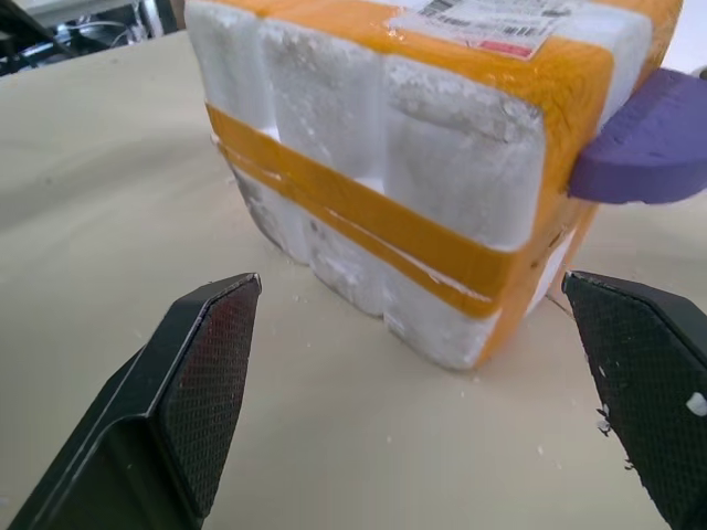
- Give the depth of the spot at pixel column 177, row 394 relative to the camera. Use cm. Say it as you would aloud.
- Six centimetres
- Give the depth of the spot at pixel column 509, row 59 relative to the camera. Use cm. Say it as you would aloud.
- Twelve centimetres
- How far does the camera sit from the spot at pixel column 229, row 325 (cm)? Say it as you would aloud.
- Eight centimetres
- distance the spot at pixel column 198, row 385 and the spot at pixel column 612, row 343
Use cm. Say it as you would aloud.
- Eight centimetres
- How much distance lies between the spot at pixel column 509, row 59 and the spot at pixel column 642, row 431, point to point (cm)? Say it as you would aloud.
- Ten centimetres
